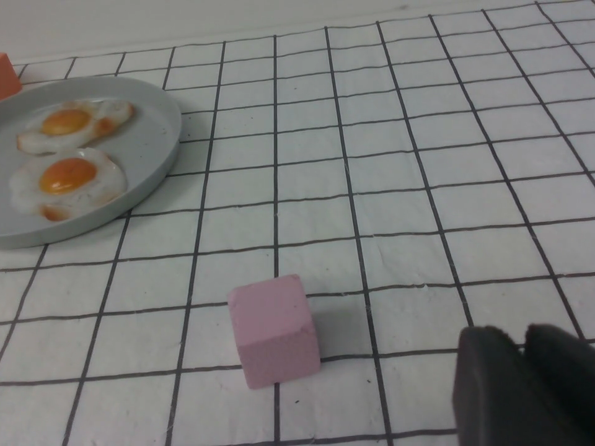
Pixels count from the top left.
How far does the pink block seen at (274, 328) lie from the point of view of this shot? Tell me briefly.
243 mm, roughly.
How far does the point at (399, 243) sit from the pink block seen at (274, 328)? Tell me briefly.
Just about 108 mm.
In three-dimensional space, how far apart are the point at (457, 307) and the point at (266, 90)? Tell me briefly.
About 255 mm, straight-line.
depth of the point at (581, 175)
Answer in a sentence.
That's 346 mm.
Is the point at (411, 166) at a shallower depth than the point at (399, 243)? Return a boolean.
False
